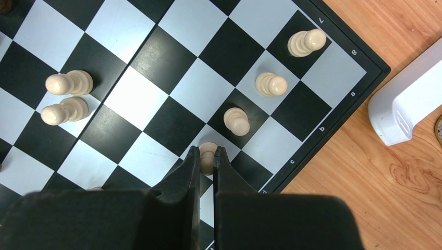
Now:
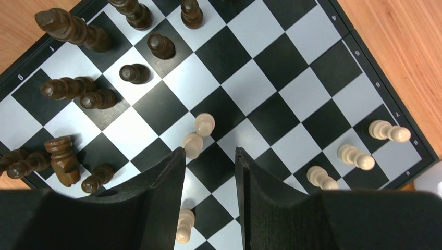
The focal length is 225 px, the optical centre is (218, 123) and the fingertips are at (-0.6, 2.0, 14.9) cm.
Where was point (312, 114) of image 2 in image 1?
[209, 43]
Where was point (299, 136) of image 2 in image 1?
[201, 74]
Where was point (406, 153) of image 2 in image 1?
[346, 69]
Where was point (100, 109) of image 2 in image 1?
out of view
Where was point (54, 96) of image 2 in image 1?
out of view
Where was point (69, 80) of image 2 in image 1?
out of view
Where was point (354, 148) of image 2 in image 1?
[270, 75]
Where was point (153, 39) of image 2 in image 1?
out of view
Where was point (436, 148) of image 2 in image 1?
[389, 57]
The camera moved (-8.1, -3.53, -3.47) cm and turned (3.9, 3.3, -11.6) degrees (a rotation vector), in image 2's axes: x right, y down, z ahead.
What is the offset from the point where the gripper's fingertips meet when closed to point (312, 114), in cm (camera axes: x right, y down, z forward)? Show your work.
In image 1: (209, 43)
Lens distortion: small
Corrected for the turn = (209, 43) rotated by (-3.9, -3.3, 11.6) degrees = (211, 58)
Shift in x = 211 - 312 = -101 px
Pixels from centre = 211 - 218 = -7 px
Depth = (focal length × move right - pixels from centre × move ahead) / shift = (225 × (-8.1) - (-7) × (-3.47)) / (-101) = (-1822.5 - 24.29) / (-101) = -1846.79 / (-101) = 18.3 cm
Right of the camera = (x - centre x) × depth / focal length = (312 - 218) × 18.3 / 225 = 7.6 cm
Down from the camera = (y - centre y) × depth / focal length = (114 - 123) × 18.3 / 225 = -0.7 cm
From the fingertips = (right, down, depth) - fingertips = (7.6, -0.7, 18.3) - (-0.6, 2.0, 14.9) = (8.2, -2.7, 3.4) cm
If I closed now, would that point be between the fingertips? no
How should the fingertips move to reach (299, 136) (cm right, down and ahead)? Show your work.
In image 1: (201, 74)
Lens distortion: small
Corrected for the turn = (201, 74) rotated by (-3.9, -3.3, 11.6) degrees = (197, 86)
Shift in x = 197 - 299 = -102 px
Pixels from centre = 197 - 218 = -21 px
Depth = (focal length × move right - pixels from centre × move ahead) / shift = (225 × (-8.1) - (-21) × (-3.47)) / (-102) = (-1822.5 - 72.87) / (-102) = -1895.37 / (-102) = 18.6 cm
Right of the camera = (x - centre x) × depth / focal length = (299 - 218) × 18.6 / 225 = 6.7 cm
Down from the camera = (y - centre y) × depth / focal length = (136 - 123) × 18.6 / 225 = 1.1 cm
From the fingertips = (right, down, depth) - fingertips = (6.7, 1.1, 18.6) - (-0.6, 2.0, 14.9) = (7.3, -0.9, 3.7) cm
If I closed now, would that point be between the fingertips? no
